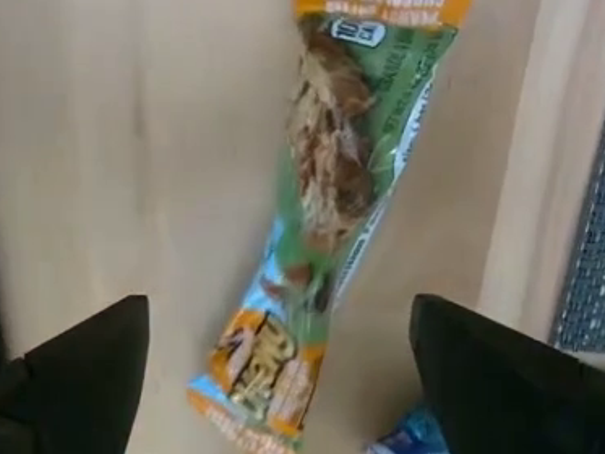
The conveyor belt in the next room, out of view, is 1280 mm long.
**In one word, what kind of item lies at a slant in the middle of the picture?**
Snack

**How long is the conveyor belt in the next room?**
1280 mm

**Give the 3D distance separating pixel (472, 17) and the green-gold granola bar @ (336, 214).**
5.6 centimetres.

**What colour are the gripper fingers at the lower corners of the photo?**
The gripper fingers are black.

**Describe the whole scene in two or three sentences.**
A snack in a shiny, colorful wrapper lies at a slant on a pale wooden surface. Two dark gripper fingers reach in from the lower left and lower right. Part of a blue package shows at the bottom edge, and a dark grey textured item is at the right edge.

